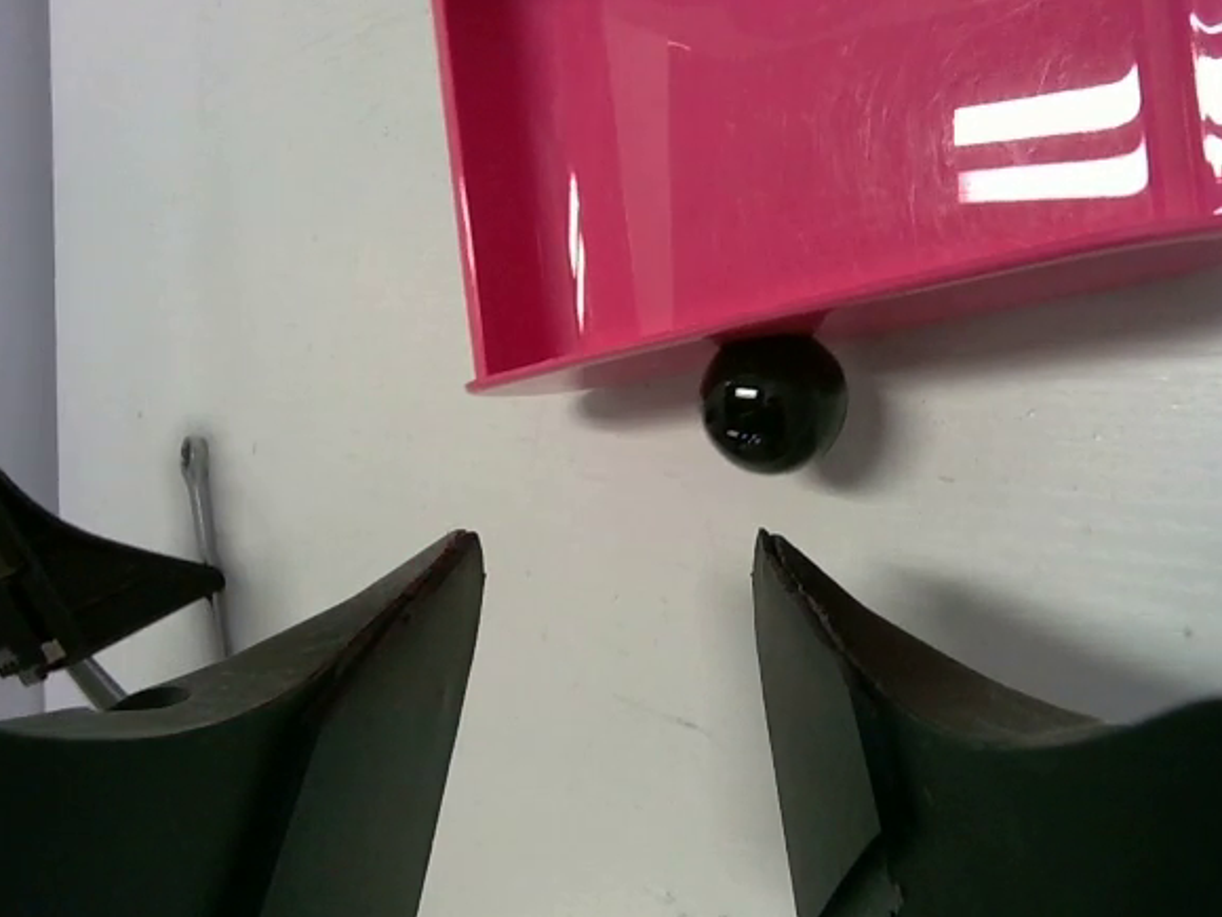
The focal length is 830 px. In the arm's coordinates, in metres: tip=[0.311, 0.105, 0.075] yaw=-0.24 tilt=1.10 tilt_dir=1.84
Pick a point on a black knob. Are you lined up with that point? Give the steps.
Black knob: pixel (774, 393)
Where the gripper would land, going straight down: (806, 533)
Offset right in the picture ≈ 0.012 m, ignoring height (the point only appears left of the landing spot because of the viewpoint)
Offset up in the picture ≈ 0.030 m
Picture right, in the arm's axes = (cos(yaw), sin(yaw)) = (cos(-0.24), sin(-0.24)) = (0.971, -0.238)
Picture up, in the arm's axes = (-sin(yaw), cos(yaw)) = (0.238, 0.971)
Move = offset right · picture right + offset up · picture up = 0.012 · (0.971, -0.238) + 0.030 · (0.238, 0.971) = (0.019, 0.026) m
New position = tip + move = (0.311, 0.105) + (0.019, 0.026) = (0.330, 0.131) m
Distance to move = √(0.019² + 0.026²) = 0.032 m
Lined up (within 0.02 m)? 0.032 ≥ 0.02, so no
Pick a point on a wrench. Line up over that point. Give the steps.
Wrench: pixel (194, 458)
Where the gripper would land, going straight down: (806, 533)
Offset right in the picture ≈ -0.421 m
Offset up in the picture ≈ 0.017 m
Picture right, in the arm's axes = (cos(yaw), sin(yaw)) = (cos(-0.24), sin(-0.24)) = (0.971, -0.238)
Picture up, in the arm's axes = (-sin(yaw), cos(yaw)) = (0.238, 0.971)
Move = offset right · picture right + offset up · picture up = -0.421 · (0.971, -0.238) + 0.017 · (0.238, 0.971) = (-0.405, 0.117) m
New position = tip + move = (0.311, 0.105) + (-0.405, 0.117) = (-0.094, 0.222) m
Distance to move = √((-0.405)² + 0.117²) = 0.422 m
Lined up to begin with (within 0.02 m)? 0.422 ≥ 0.02, so no
